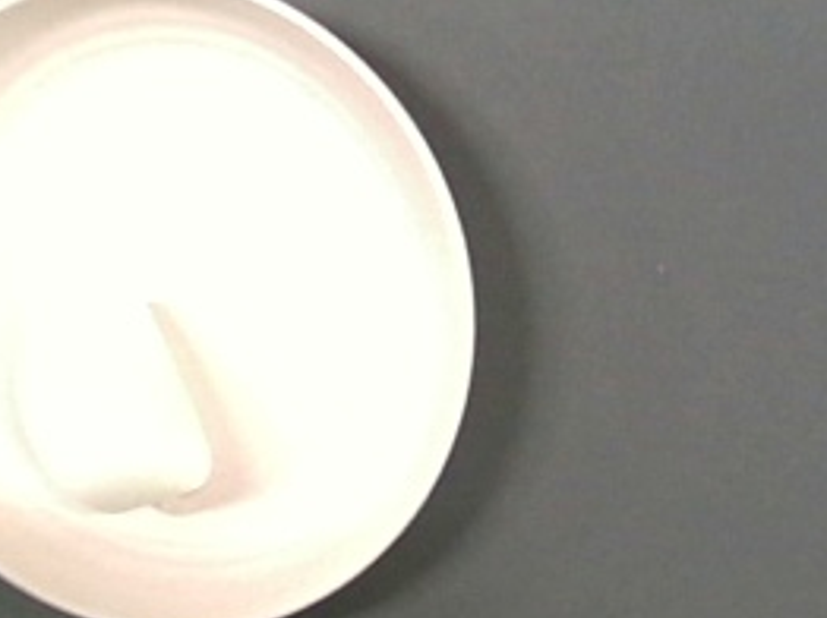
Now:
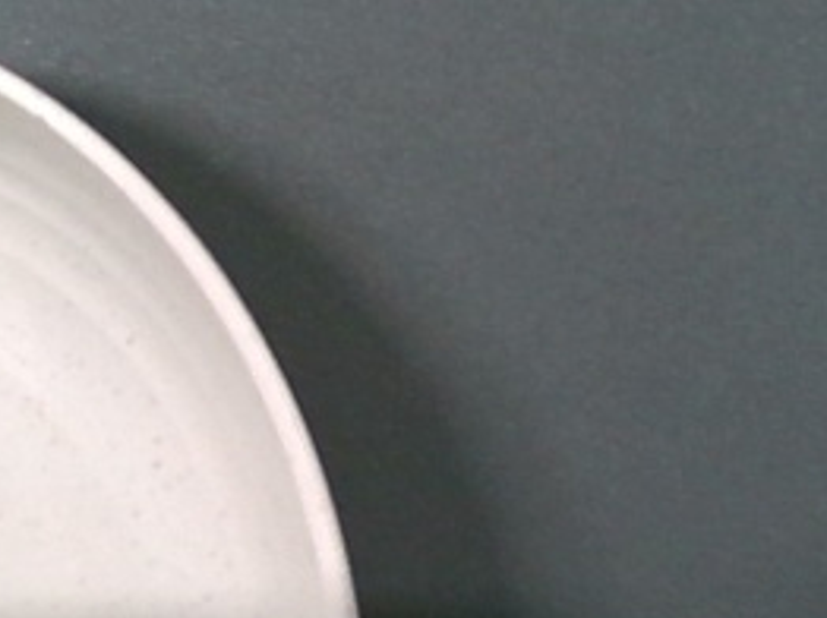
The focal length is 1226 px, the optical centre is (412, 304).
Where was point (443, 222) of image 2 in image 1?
[478, 61]
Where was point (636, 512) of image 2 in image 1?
[561, 207]
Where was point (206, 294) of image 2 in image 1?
[371, 88]
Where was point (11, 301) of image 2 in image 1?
[261, 88]
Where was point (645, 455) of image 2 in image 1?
[568, 180]
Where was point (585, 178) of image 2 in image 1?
[549, 44]
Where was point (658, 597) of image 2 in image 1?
[569, 248]
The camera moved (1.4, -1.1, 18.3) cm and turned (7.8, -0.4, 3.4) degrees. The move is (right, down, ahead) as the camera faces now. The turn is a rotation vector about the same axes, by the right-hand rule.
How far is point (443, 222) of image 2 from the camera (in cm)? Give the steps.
In image 1: (478, 61)
Lens distortion: small
Corrected for the turn = (478, 61) rotated by (-7.8, 0.4, -3.4) degrees = (476, 227)
Parallax in x = 476 - 443 = 33 px
Pixels from centre = 476 - 412 = 64 px
Depth = (focal length × move right - pixels from centre × move ahead) / parallax = (1226 × 1.4 - 64 × 18.3) / 33 = (1716.4 - 1171.2) / 33 = 545.2 / 33 = 16.5 cm
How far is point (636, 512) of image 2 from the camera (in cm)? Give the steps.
In image 1: (561, 207)
Lens distortion: small
Corrected for the turn = (561, 207) rotated by (-7.8, 0.4, -3.4) degrees = (568, 365)
Parallax in y = 365 - 512 = -147 px
Pixels from centre = 365 - 304 = 61 px
Depth = (focal length × move down - pixels from centre × move ahead) / parallax = (1226 × (-1.1) - 61 × 18.3) / (-147) = (-1348.6 - 1116.3) / (-147) = -2464.9 / (-147) = 16.8 cm
